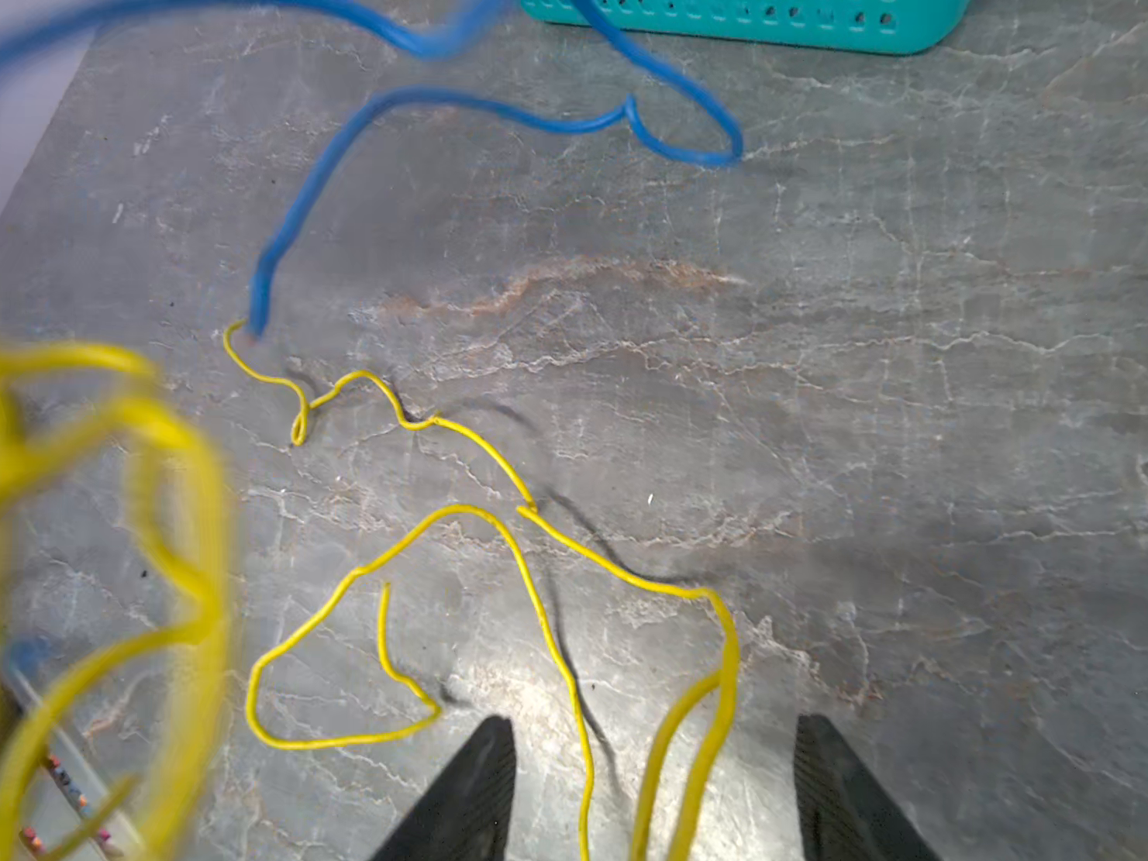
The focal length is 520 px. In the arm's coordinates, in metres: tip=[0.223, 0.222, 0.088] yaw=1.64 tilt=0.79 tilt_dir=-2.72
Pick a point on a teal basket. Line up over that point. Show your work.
Teal basket: pixel (895, 36)
Where the gripper would land: (729, 680)
Gap right in the image ≈ 0.070 m
Gap up in the image ≈ 0.195 m
Image right, in the arm's axes = (cos(yaw), sin(yaw)) = (cos(1.64), sin(1.64)) = (-0.069, 0.998)
Image up, in the arm's axes = (-sin(yaw), cos(yaw)) = (-0.998, -0.069)
Move = gap right · image right + gap up · image up = 0.070 · (-0.069, 0.998) + 0.195 · (-0.998, -0.069) = (-0.199, 0.056) m
Goal = tip + move = (0.223, 0.222) + (-0.199, 0.056) = (0.024, 0.278) m
Length of the move = √((-0.199)² + 0.056²) = 0.207 m
Lined up before the move (within 0.02 m)? 0.207 ≥ 0.02, so no
